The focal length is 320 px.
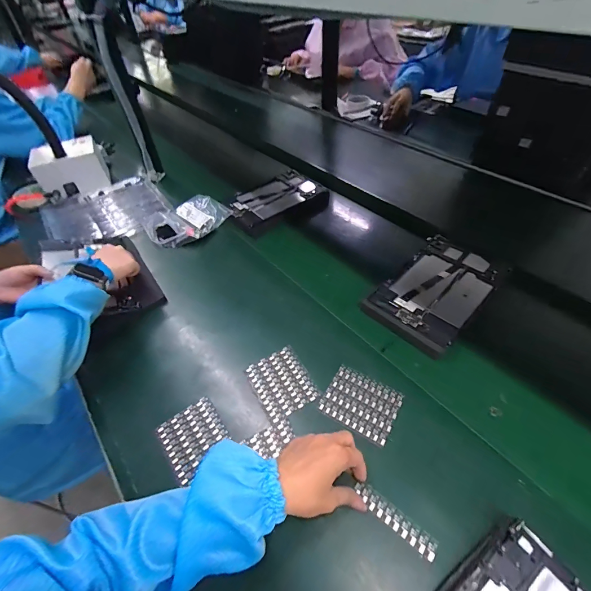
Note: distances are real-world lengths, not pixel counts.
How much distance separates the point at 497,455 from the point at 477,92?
4.317 ft

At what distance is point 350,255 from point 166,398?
534 millimetres

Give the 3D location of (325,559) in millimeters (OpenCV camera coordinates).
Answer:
(33, 286, 351)

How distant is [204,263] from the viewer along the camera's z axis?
69.6cm

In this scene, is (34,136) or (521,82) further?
(34,136)

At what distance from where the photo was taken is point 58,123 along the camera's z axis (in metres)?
1.353

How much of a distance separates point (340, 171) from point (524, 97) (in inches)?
23.29

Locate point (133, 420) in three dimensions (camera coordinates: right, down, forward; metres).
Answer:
(-0.238, 0.185, 0.477)

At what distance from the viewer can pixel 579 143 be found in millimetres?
711

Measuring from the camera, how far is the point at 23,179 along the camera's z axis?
48.06 inches

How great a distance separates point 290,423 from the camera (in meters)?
0.451

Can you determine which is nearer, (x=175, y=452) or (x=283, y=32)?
(x=175, y=452)

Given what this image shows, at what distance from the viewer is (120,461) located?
43.5 centimetres

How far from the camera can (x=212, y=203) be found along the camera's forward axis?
31.13 inches

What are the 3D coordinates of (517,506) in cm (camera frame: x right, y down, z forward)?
(25.4, 24.2, 37.0)

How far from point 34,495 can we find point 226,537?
805 millimetres

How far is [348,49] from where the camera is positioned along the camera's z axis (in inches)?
61.24

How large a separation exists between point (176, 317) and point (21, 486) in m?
0.572

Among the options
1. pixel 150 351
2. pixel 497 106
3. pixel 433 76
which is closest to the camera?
pixel 150 351

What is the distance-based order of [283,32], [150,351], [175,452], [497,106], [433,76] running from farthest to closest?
[283,32] > [433,76] > [497,106] > [150,351] > [175,452]

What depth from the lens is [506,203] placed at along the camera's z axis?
93.0cm

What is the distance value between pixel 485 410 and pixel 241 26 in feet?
5.859
